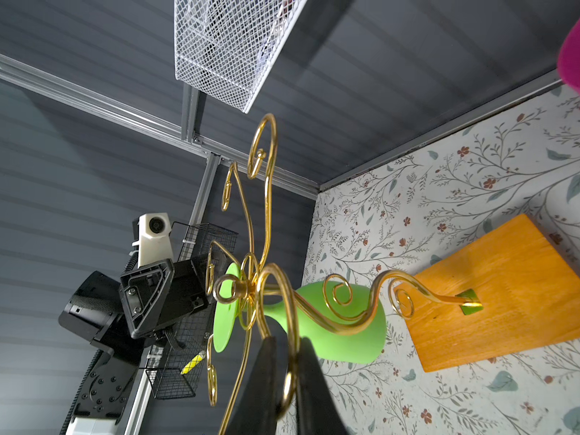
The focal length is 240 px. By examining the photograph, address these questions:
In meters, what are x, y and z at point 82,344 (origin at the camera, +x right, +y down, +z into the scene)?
(-0.509, 0.292, 0.598)

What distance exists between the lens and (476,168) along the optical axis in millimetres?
388

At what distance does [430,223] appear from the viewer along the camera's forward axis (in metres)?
0.435

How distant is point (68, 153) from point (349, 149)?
0.743 m

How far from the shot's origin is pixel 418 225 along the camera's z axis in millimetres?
457

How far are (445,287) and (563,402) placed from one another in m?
0.140

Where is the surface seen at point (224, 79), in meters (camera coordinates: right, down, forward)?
(-0.085, -0.167, 0.310)

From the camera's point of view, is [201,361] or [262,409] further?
[201,361]

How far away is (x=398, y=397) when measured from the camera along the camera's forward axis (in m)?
0.407

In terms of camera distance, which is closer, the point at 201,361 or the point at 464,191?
the point at 464,191

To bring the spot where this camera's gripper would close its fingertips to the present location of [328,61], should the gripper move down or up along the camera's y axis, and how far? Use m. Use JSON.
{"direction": "up", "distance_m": 0.298}

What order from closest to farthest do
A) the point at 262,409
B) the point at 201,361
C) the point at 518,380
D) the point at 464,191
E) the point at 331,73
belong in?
the point at 262,409 < the point at 518,380 < the point at 464,191 < the point at 331,73 < the point at 201,361

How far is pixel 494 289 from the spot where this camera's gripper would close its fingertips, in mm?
330

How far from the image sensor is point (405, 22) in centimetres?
32.8

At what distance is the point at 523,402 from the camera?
27.4 cm

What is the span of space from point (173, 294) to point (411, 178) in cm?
47.2

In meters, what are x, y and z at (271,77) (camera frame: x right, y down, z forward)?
(-0.037, -0.256, 0.469)

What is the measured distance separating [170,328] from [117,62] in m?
0.541

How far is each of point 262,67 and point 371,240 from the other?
413 mm

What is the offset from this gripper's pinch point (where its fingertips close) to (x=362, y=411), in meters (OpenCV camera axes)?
(0.137, 0.291, 0.368)

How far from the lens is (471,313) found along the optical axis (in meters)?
0.320

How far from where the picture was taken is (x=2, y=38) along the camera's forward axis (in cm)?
52.0

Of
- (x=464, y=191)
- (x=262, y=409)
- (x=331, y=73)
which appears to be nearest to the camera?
(x=262, y=409)

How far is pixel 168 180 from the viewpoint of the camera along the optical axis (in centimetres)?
72.8

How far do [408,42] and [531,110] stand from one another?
19.2 centimetres

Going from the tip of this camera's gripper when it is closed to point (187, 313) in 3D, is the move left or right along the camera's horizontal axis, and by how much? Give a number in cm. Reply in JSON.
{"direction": "left", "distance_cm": 12.7}

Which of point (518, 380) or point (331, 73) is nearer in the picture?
point (518, 380)
